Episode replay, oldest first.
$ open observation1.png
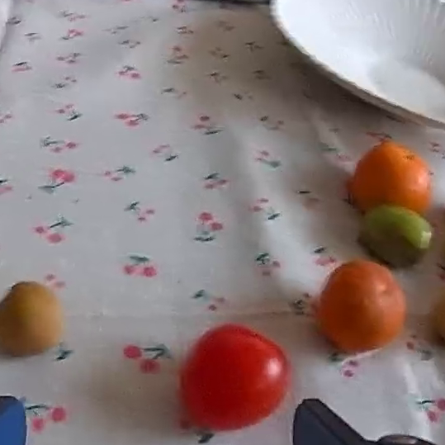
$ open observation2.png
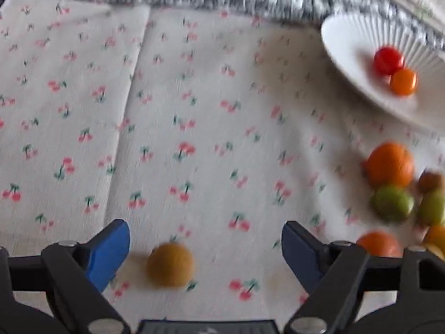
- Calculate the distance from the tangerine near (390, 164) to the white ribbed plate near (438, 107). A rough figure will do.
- around 17 cm
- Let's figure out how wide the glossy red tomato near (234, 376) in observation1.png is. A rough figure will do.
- around 4 cm
